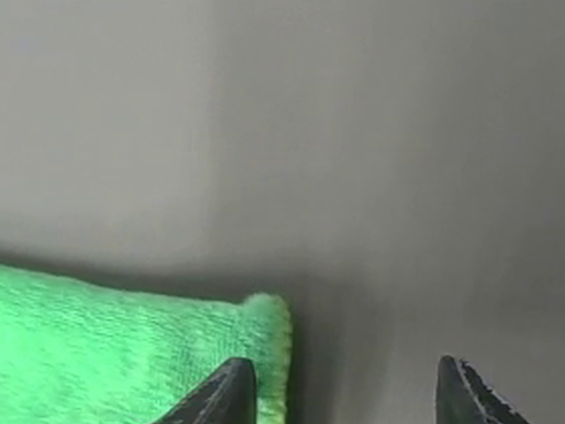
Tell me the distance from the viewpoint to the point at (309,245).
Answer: ~6.7 inches.
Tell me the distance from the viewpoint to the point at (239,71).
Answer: ~6.9 inches.
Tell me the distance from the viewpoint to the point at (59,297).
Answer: ~7.8 inches.
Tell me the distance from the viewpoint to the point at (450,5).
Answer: ~6.0 inches.
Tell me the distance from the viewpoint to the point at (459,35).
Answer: ~6.0 inches.
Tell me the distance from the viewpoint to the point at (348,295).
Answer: ~6.6 inches.
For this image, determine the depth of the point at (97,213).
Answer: ~7.7 inches.
